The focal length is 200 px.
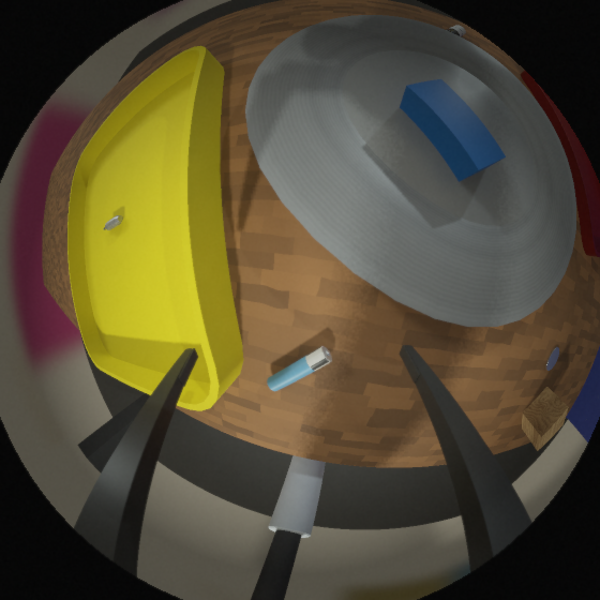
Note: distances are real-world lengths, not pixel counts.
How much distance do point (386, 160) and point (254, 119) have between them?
7.6 centimetres

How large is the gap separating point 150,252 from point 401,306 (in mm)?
183

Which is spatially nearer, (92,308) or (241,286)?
(241,286)

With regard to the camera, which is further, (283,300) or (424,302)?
(283,300)

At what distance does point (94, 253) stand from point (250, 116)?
0.818 ft

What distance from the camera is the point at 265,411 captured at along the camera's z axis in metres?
0.14

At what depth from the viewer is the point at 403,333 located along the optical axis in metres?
0.10

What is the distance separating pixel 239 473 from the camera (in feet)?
5.54

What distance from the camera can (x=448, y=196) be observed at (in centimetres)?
7.7

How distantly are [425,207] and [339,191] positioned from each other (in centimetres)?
4.6

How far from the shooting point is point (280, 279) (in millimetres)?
112

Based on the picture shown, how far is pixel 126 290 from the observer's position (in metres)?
0.14

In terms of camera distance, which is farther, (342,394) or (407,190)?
(342,394)

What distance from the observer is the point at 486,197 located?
0.228ft

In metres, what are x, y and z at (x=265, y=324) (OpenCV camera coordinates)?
(-0.021, 0.015, 0.120)

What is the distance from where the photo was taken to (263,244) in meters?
0.11

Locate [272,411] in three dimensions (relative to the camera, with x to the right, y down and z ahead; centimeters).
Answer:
(-2.1, 8.6, 13.6)
